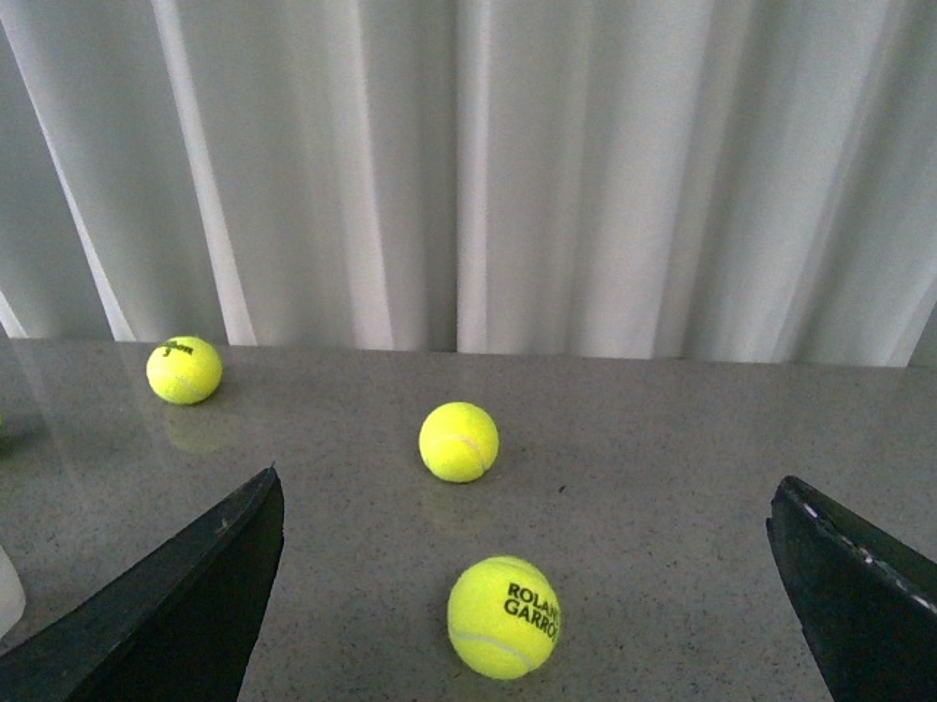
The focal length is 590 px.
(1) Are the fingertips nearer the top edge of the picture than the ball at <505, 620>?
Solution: yes
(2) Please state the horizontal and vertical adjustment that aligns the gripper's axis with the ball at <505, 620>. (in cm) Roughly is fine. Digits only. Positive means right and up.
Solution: (1, -22)
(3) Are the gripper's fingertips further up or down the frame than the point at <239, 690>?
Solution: up
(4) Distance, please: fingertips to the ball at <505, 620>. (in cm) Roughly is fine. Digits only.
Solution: 26
